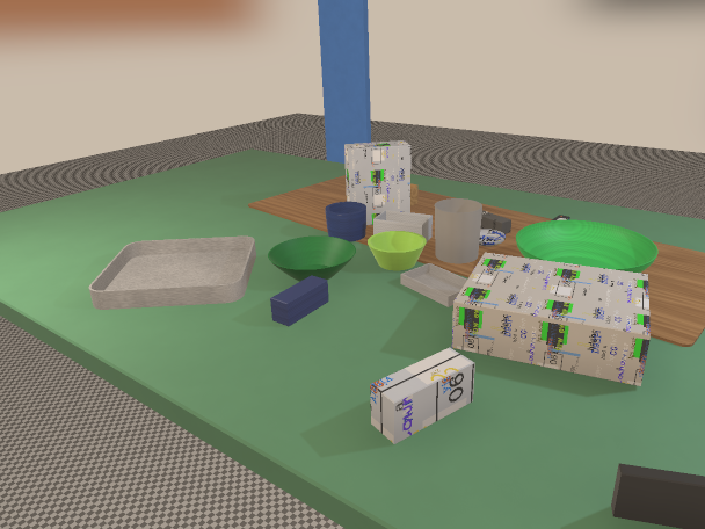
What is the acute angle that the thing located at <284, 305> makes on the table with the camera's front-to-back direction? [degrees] Around 38 degrees
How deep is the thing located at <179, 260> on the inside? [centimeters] Around 2 cm
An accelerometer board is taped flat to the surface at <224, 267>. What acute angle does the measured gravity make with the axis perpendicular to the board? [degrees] Around 0 degrees
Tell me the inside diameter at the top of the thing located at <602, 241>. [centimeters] Around 15 cm
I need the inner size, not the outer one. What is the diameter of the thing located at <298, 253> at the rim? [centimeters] Around 10 cm
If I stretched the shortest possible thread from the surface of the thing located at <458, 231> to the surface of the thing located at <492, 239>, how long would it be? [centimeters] Around 1 cm
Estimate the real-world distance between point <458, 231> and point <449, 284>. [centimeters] Around 7 cm
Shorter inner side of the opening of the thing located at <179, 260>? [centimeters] Around 15 cm
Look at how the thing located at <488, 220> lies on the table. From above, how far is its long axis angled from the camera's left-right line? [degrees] Around 56 degrees
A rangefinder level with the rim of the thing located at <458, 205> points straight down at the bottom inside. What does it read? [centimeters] Around 7 cm
